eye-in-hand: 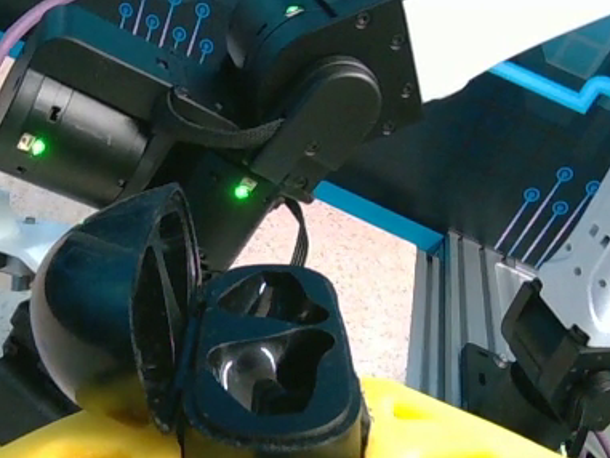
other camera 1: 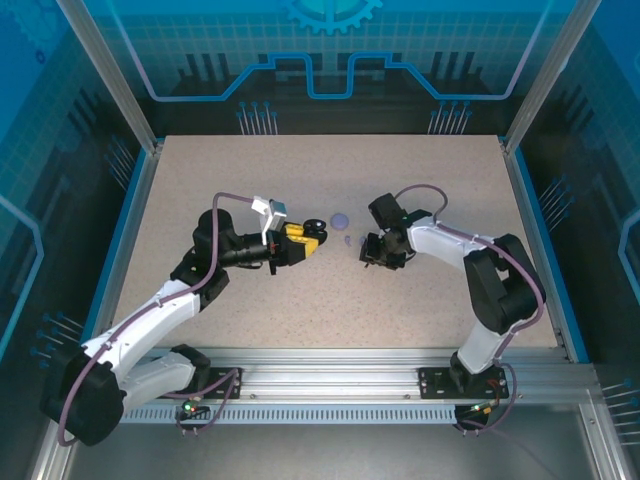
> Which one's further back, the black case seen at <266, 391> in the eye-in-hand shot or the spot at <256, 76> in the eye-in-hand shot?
The spot at <256, 76> in the eye-in-hand shot.
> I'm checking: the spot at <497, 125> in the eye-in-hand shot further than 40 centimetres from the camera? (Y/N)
Y.
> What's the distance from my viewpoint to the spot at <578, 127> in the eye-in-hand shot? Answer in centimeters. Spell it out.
Seventy centimetres.
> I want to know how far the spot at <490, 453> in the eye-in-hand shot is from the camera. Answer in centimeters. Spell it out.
Seven centimetres.
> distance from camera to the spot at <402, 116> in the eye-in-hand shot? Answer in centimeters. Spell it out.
Twenty-six centimetres.
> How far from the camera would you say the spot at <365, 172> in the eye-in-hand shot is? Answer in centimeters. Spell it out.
Seventy-eight centimetres.
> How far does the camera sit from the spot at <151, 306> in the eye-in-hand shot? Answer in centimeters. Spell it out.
Eight centimetres.
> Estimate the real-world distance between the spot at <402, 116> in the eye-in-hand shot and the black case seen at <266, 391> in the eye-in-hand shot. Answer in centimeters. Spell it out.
Twenty centimetres.
